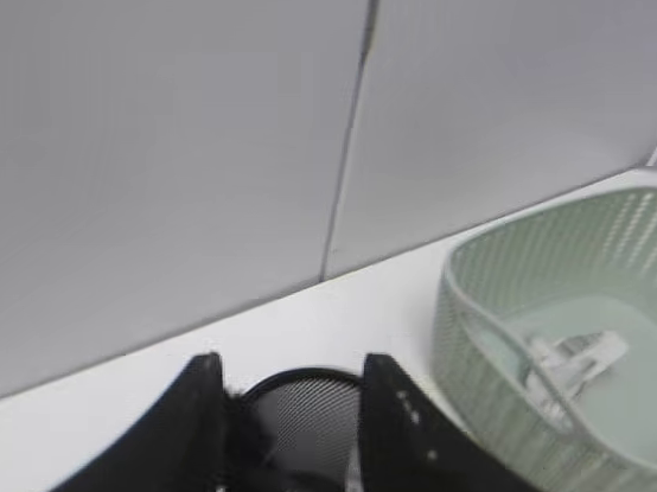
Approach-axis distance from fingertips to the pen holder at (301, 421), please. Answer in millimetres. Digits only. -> 95
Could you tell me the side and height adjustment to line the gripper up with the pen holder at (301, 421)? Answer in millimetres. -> right by 6, down by 77
